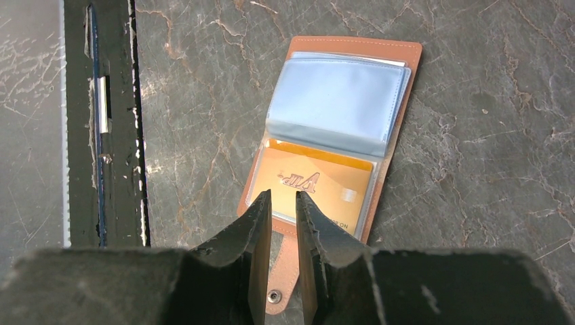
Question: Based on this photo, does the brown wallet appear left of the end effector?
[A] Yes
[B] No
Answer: [B] No

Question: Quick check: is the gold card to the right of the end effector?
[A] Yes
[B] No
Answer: [A] Yes

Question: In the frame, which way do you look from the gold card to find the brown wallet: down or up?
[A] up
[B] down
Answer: [A] up

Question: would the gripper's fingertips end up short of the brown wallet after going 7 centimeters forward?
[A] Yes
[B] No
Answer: [A] Yes

